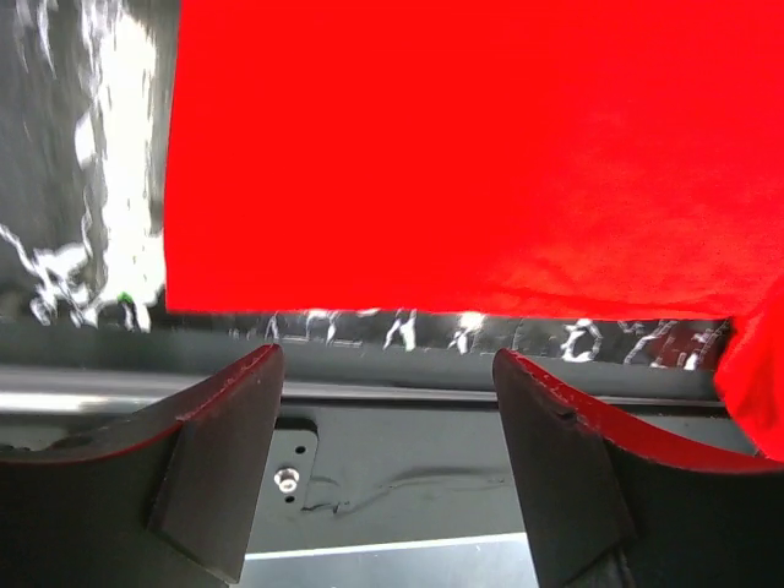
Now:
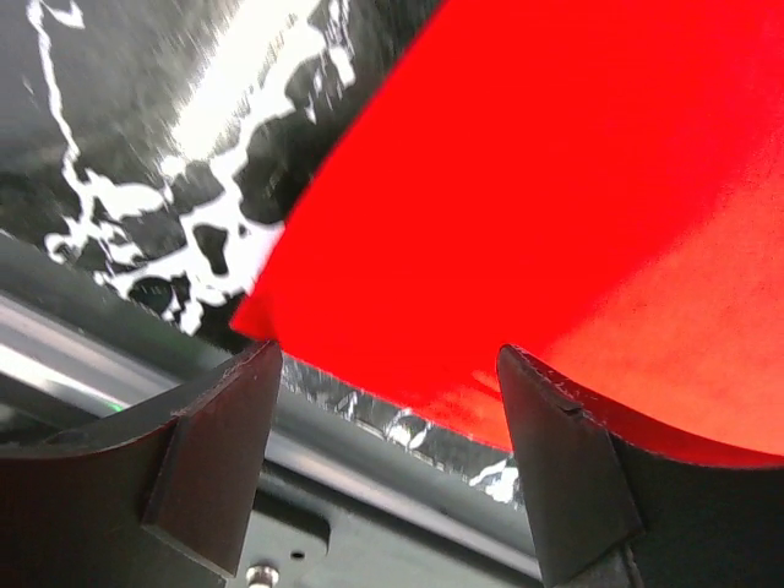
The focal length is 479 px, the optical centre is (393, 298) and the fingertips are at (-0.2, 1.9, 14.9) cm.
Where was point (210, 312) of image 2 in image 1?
[153, 310]
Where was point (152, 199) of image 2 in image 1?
[80, 253]
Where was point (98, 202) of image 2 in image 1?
[49, 270]
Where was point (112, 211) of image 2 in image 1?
[60, 273]
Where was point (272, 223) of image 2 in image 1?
[157, 233]
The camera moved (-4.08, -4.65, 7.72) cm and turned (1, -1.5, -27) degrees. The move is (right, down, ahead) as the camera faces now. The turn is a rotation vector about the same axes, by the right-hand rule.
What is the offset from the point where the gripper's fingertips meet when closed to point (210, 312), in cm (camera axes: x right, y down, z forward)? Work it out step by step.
Match in image 1: (153, 310)
Lens distortion: small
With the camera's turn undone = (153, 310) rotated by (-1, 1.5, 27) degrees = (187, 212)
Shift in y = 212 - 312 = -100 px
Pixels from centre = 212 - 298 = -86 px
Depth = (focal length * move down - pixels from centre * move ahead) / shift = (479 * (-4.65) - (-86) * 7.72) / (-100) = (-2227.35 - (-663.92)) / (-100) = -1563.43 / (-100) = 15.6 cm
Right of the camera = (x - centre x) * depth / focal length = (210 - 393) * 15.6 / 479 = -6.0 cm
Down from the camera = (y - centre y) * depth / focal length = (312 - 298) * 15.6 / 479 = 0.5 cm
Offset = (right, down, depth) - fingertips = (-6.0, 0.5, 15.6) - (-0.2, 1.9, 14.9) = (-5.8, -1.4, 0.7) cm
Between the fingers? no
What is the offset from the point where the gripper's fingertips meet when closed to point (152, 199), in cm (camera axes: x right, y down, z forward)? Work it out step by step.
Match in image 1: (80, 253)
Lens distortion: small
With the camera's turn undone = (80, 253) rotated by (-1, 1.5, 27) degrees = (150, 130)
Shift in y = 130 - 199 = -69 px
Pixels from centre = 130 - 298 = -168 px
Depth = (focal length * move down - pixels from centre * move ahead) / shift = (479 * (-4.65) - (-168) * 7.72) / (-69) = (-2227.35 - (-1296.96)) / (-69) = -930.39 / (-69) = 13.5 cm
Right of the camera = (x - centre x) * depth / focal length = (152 - 393) * 13.5 / 479 = -6.8 cm
Down from the camera = (y - centre y) * depth / focal length = (199 - 298) * 13.5 / 479 = -2.8 cm
Offset = (right, down, depth) - fingertips = (-6.8, -2.8, 13.5) - (-0.2, 1.9, 14.9) = (-6.6, -4.7, -1.4) cm
Between the fingers? no
